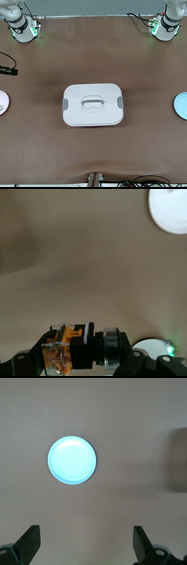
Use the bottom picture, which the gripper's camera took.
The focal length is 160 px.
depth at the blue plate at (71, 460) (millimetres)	619
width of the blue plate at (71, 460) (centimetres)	18.8
